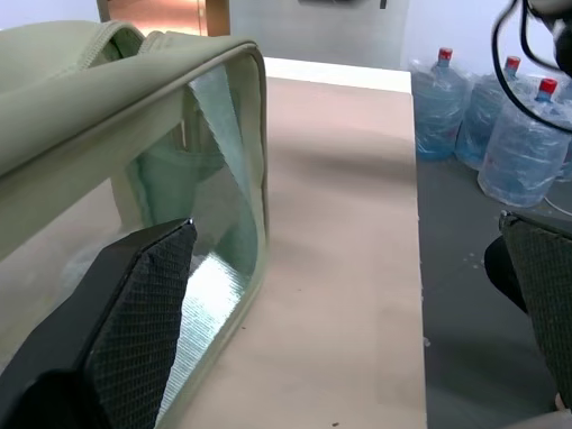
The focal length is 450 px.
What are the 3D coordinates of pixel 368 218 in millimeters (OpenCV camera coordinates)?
(65, 3, 342)

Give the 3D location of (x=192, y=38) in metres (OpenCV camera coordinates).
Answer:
(-0.041, -0.077, 0.192)

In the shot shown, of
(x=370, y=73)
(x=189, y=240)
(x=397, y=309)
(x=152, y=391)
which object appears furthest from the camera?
(x=370, y=73)

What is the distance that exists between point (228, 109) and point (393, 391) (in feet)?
0.534

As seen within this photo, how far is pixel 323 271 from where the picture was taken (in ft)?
0.960

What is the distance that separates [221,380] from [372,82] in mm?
498

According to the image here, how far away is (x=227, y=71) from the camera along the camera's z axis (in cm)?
19.5

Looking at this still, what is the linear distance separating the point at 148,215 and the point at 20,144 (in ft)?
0.492

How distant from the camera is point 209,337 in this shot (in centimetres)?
24.0

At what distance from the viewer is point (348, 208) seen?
353 mm

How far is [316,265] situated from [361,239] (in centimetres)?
4.6

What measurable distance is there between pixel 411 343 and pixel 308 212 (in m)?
0.135

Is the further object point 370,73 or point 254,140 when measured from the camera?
point 370,73

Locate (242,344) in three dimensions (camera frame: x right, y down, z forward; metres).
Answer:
(-0.024, 0.071, 0.244)

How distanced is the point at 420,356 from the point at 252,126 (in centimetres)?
15.5

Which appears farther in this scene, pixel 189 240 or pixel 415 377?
pixel 415 377

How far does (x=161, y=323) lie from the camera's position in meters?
0.080

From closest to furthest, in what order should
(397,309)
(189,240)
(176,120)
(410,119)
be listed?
(189,240) < (176,120) < (397,309) < (410,119)

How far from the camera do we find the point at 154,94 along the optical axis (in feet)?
0.479

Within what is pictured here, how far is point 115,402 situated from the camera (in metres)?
0.064

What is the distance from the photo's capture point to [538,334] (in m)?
0.083

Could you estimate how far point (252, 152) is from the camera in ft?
0.758
